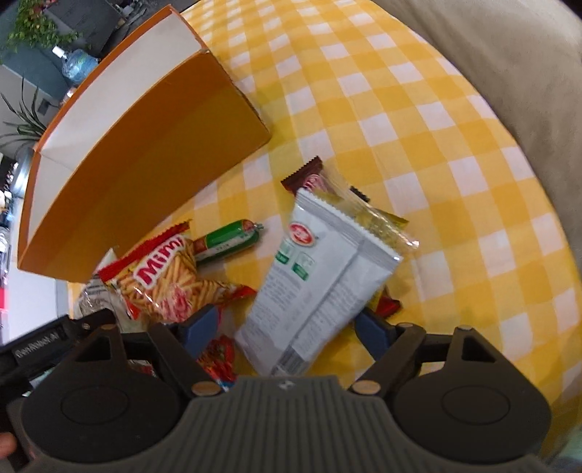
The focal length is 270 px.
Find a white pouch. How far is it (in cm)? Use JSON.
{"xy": [320, 273], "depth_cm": 14.2}
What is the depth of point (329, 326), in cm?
14.0
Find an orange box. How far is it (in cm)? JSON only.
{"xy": [146, 164], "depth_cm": 19.0}
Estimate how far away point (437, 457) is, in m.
0.032
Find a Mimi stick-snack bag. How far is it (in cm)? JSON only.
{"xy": [164, 280], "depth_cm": 16.6}
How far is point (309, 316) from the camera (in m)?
0.147
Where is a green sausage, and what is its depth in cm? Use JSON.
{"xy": [226, 240], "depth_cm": 20.5}
